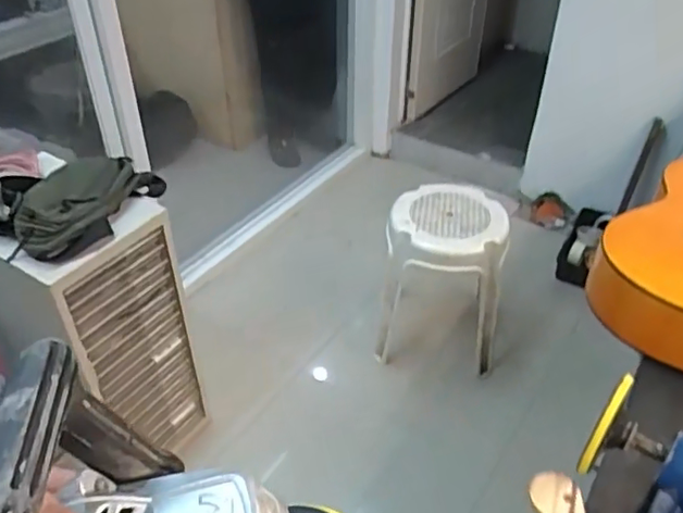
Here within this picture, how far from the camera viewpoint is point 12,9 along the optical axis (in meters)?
1.876

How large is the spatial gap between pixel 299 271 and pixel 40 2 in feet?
3.829

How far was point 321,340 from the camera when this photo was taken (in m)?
2.060

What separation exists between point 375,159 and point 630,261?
1961mm

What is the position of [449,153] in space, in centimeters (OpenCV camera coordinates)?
(46.8, -44.4, 277.2)

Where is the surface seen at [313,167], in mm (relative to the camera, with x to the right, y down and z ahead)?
(-125, -398, 2883)

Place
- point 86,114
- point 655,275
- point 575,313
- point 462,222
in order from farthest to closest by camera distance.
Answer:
1. point 86,114
2. point 575,313
3. point 462,222
4. point 655,275

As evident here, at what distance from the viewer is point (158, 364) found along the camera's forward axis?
1.498 metres

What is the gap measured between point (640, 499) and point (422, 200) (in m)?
1.170

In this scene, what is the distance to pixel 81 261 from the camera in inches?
47.10

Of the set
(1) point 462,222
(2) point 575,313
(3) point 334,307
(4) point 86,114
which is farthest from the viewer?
(4) point 86,114

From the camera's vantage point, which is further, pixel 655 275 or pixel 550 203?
pixel 550 203

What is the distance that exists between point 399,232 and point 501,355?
1.954 ft

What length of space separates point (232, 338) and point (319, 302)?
32.9 centimetres

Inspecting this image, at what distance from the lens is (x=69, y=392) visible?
0.302 m

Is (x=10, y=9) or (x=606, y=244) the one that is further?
(x=10, y=9)

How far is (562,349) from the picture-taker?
1.853m

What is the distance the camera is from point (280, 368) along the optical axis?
77.29 inches

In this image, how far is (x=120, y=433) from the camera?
1.077ft

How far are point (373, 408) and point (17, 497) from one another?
5.440 feet

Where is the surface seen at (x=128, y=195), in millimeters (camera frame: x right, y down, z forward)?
(-441, -127, 1330)

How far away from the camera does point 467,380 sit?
1879 millimetres

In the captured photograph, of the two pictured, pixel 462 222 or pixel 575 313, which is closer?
pixel 462 222
